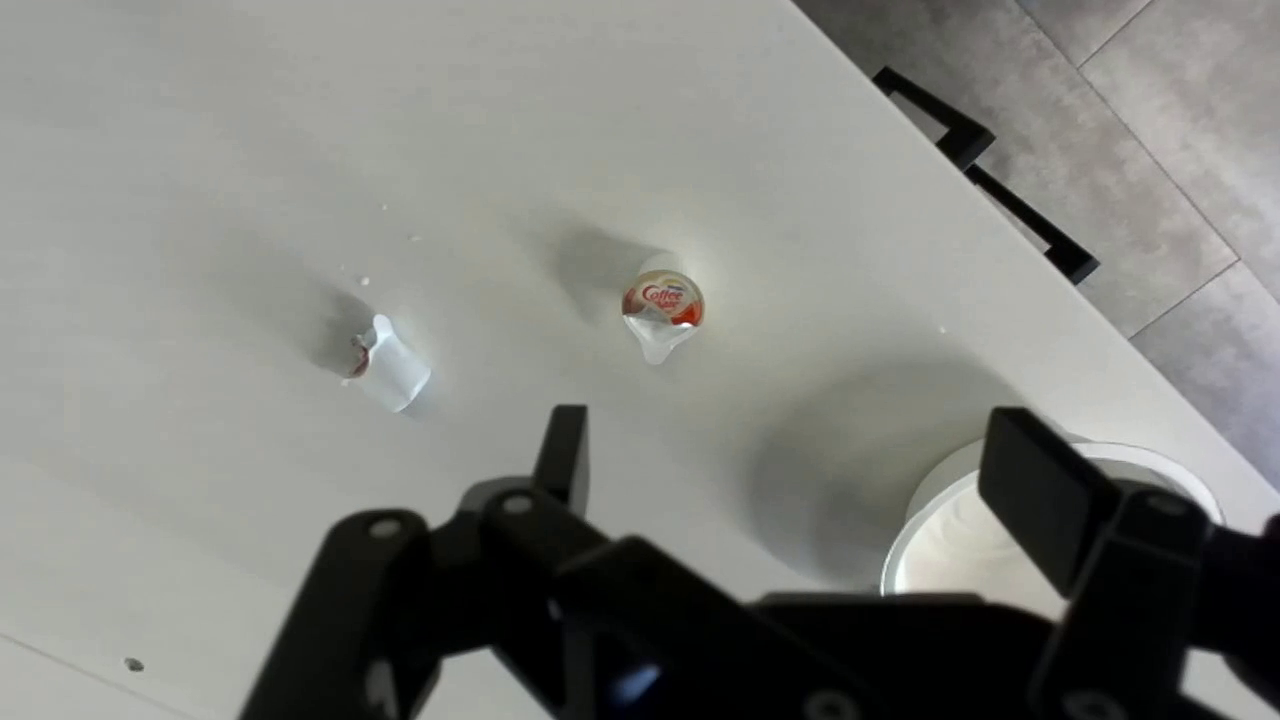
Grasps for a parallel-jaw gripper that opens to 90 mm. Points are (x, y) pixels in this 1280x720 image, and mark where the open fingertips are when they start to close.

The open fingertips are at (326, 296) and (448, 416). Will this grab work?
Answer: Yes

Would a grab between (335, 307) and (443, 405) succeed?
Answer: Yes

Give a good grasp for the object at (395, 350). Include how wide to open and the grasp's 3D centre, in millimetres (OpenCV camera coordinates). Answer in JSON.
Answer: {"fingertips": [[335, 326], [444, 390]], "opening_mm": 59, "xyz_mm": [-123, -2, 357]}

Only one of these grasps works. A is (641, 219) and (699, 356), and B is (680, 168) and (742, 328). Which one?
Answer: A

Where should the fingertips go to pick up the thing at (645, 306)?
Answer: [[603, 295], [723, 297]]

